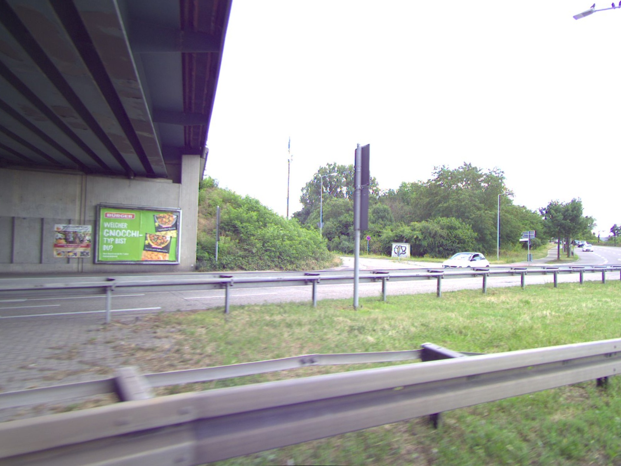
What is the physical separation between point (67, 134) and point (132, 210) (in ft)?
16.4

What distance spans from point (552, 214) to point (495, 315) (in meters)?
50.1

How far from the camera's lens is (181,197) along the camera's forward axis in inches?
796

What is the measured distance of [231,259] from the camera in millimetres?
22139

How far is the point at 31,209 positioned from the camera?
17.4m

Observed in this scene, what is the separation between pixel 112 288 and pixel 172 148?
15579 millimetres

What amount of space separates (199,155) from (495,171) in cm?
5480

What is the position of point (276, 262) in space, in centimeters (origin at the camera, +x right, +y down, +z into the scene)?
(-210, 174, 2377)

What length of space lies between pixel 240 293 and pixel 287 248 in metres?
12.7

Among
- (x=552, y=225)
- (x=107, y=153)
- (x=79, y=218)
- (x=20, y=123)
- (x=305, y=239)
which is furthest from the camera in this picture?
(x=552, y=225)

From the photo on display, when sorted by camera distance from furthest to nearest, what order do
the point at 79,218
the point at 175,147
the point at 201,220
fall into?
the point at 201,220 > the point at 175,147 > the point at 79,218

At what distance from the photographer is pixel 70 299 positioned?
9927 mm

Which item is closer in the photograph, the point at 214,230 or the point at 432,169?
the point at 214,230

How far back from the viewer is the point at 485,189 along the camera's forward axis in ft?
194

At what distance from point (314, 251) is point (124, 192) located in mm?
13389

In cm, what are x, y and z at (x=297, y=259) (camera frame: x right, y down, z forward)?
(-91, 171, 2566)

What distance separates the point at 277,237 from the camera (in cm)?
2514

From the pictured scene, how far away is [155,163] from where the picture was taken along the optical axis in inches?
698

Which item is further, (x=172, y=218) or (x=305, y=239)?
(x=305, y=239)

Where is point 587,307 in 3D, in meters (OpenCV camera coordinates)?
(6.46, 1.66, 8.85)

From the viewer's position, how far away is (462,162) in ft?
219

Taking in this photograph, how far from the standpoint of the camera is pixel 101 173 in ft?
63.5

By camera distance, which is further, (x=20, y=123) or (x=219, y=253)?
(x=219, y=253)
